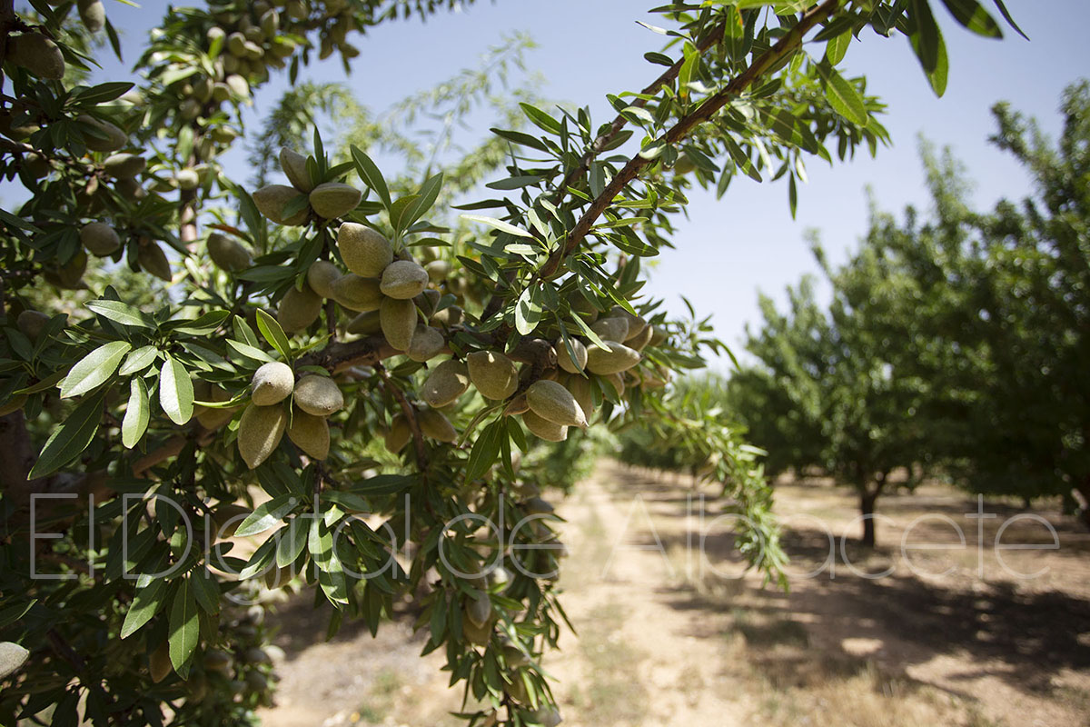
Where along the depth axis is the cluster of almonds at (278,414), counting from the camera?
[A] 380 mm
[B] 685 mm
[A] 380 mm
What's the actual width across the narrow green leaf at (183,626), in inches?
0.7 in
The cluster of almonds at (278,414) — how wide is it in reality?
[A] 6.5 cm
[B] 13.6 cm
[A] 6.5 cm
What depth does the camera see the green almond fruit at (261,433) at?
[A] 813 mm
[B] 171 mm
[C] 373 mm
[C] 373 mm
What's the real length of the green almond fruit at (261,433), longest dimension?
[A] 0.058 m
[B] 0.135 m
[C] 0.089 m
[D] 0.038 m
[D] 0.038 m
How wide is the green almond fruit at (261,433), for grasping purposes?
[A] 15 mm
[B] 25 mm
[B] 25 mm
